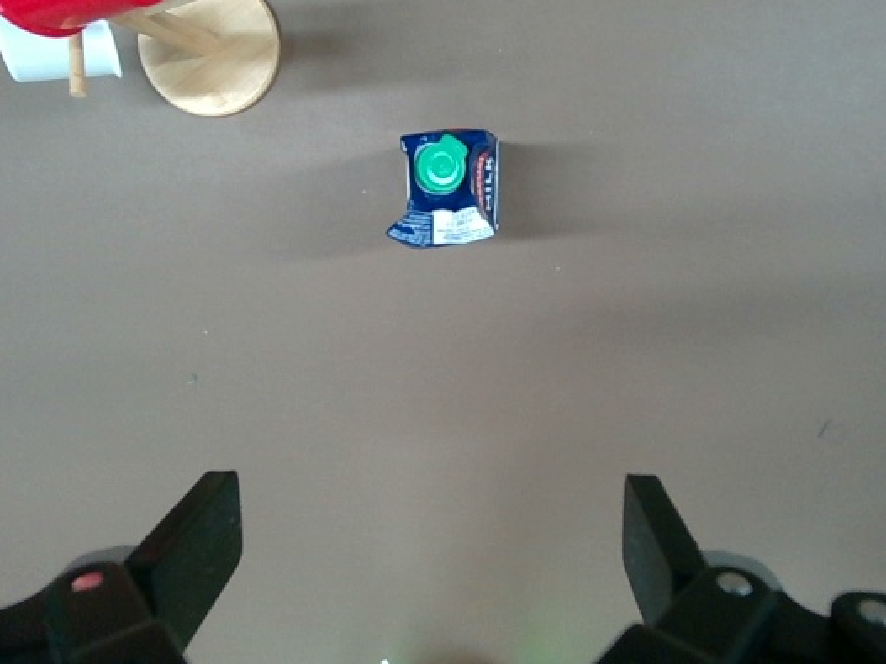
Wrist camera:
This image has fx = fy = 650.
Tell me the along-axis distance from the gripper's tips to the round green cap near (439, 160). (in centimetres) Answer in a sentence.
To be level with the round green cap near (439, 160), the gripper must still advance 25.0 centimetres.
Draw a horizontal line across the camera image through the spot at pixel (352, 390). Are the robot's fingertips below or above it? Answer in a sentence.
The robot's fingertips appear below the spot at pixel (352, 390) in the camera image.
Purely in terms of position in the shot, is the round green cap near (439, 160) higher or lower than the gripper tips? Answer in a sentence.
In the shot, the round green cap near (439, 160) appears higher than the gripper tips.
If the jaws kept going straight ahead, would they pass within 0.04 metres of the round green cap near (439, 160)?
no
